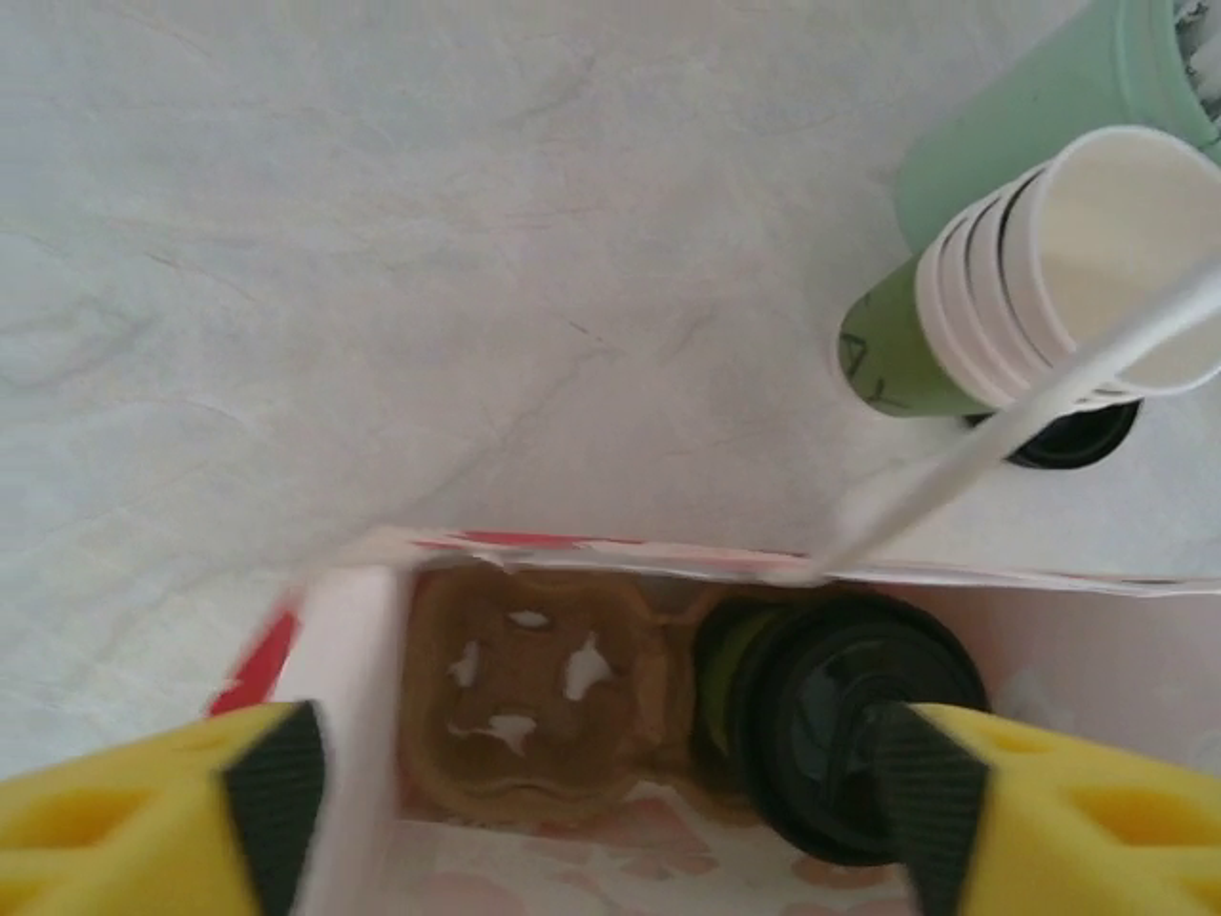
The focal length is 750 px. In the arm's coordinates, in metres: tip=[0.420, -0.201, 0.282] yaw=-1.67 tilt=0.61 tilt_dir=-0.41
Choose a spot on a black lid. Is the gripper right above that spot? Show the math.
Black lid: pixel (1075, 439)
Where the gripper would land: (485, 604)
Offset right in the image ≈ 0.295 m
Offset up in the image ≈ 0.078 m
Image right, in the arm's axes = (cos(yaw), sin(yaw)) = (cos(-1.67), sin(-1.67)) = (-0.099, -0.995)
Image up, in the arm's axes = (-sin(yaw), cos(yaw)) = (0.995, -0.099)
Move = offset right · image right + offset up · image up = 0.295 · (-0.099, -0.995) + 0.078 · (0.995, -0.099) = (0.048, -0.301) m
New position = tip + move = (0.420, -0.201) + (0.048, -0.301) = (0.468, -0.502) m
Distance to move = √(0.048² + (-0.301)²) = 0.305 m
Lined up (within 0.02 m)? 0.305 ≥ 0.02, so no
